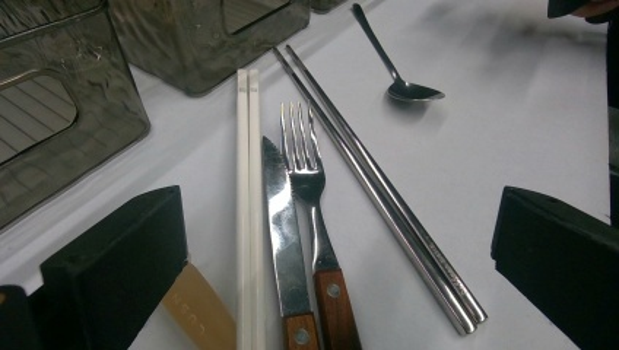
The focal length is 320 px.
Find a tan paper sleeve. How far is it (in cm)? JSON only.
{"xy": [197, 309], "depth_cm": 12.8}
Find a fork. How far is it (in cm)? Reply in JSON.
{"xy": [311, 191], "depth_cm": 17.7}
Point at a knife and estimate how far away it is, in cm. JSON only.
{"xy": [282, 235], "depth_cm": 15.6}
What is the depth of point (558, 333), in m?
0.145
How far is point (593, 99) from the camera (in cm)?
26.8
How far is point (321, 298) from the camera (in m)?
0.135
